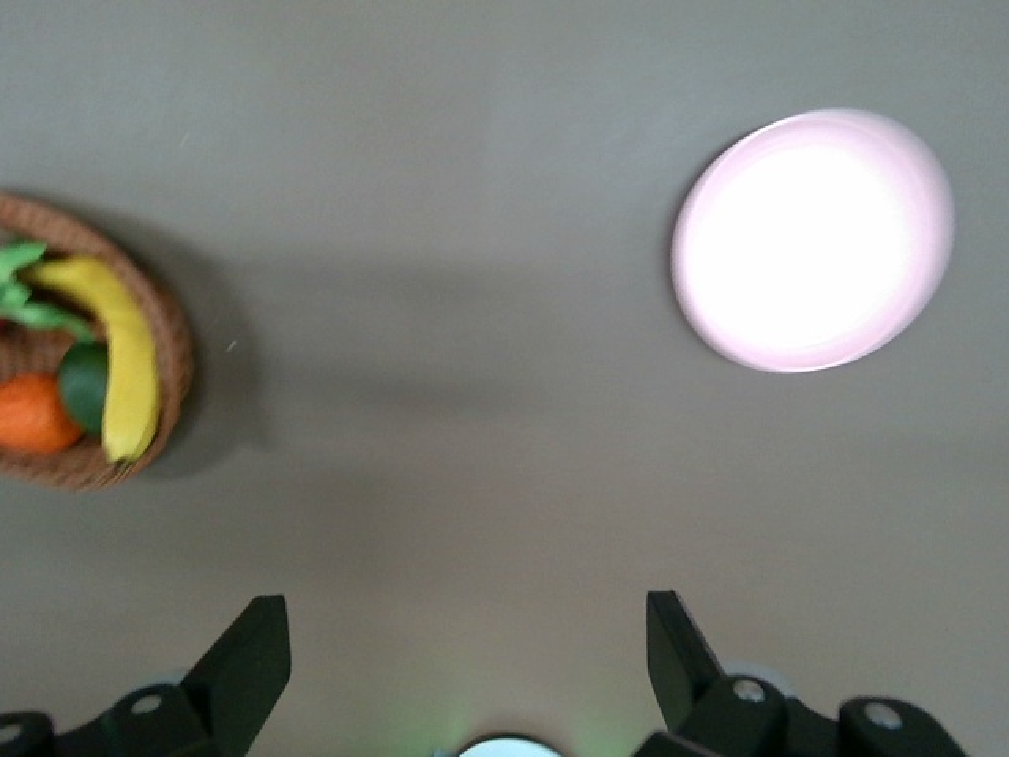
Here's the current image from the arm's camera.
width (the pink plate) (inches): 8.8
depth reading for the pink plate (inches): 19.0
